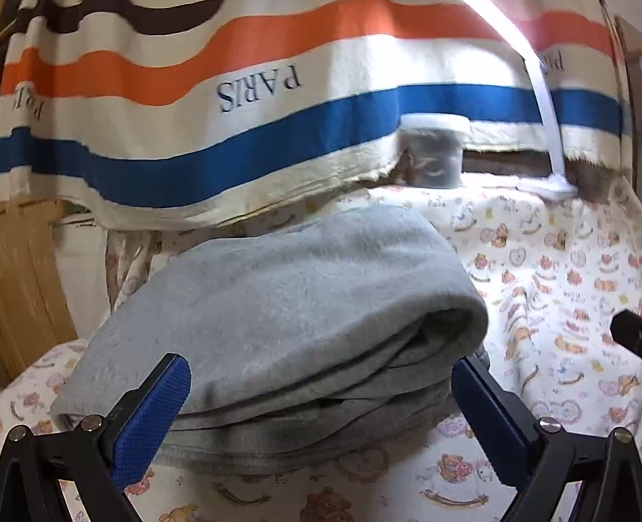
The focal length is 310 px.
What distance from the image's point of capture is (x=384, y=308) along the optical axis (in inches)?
5.05

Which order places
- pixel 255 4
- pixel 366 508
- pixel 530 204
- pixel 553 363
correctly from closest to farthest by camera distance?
1. pixel 366 508
2. pixel 553 363
3. pixel 255 4
4. pixel 530 204

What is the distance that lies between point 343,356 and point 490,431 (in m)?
0.071

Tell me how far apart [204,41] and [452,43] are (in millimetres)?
366

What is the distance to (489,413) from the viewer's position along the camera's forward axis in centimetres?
7.5

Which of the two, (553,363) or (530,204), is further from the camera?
(530,204)

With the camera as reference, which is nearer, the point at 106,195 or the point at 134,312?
the point at 134,312

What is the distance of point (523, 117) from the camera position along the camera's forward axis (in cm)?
40.6

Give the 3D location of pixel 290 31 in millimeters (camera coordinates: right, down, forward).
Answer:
(-37, -292, 317)

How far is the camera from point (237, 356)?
16.0 cm

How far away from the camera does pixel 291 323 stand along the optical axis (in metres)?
0.178

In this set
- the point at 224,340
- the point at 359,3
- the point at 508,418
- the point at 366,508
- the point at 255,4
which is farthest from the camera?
the point at 359,3

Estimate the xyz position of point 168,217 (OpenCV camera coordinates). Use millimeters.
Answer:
(-186, -54, 348)

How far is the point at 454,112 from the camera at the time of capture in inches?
16.60

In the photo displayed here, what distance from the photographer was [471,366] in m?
0.093

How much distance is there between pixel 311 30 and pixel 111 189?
32.8cm

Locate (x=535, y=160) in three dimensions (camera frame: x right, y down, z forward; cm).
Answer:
(41.4, -19.5, 47.4)

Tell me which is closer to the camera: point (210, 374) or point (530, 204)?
point (210, 374)

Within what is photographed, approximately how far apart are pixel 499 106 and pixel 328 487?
1.754 ft

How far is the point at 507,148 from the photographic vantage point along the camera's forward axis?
1.391 feet

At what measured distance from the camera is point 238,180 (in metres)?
0.358

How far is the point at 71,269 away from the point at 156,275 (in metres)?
0.304
